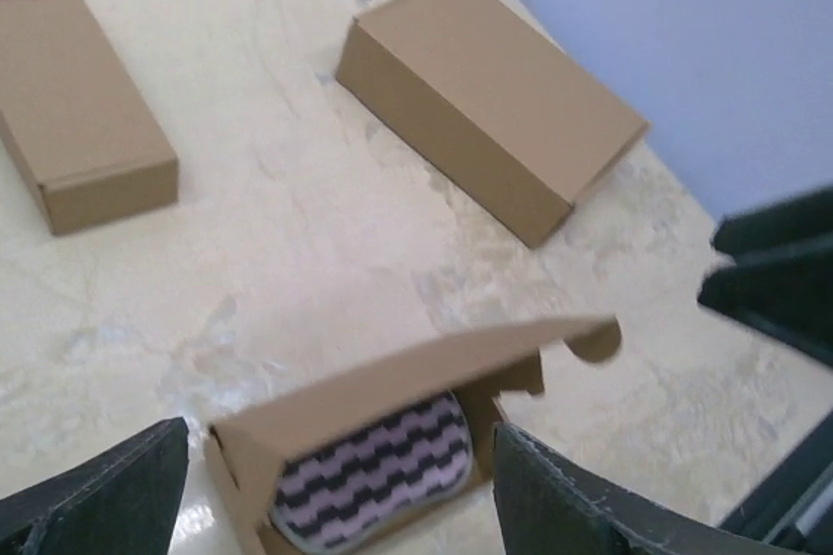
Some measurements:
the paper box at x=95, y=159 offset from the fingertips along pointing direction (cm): 26.3
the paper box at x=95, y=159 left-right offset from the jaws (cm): 17.2 left
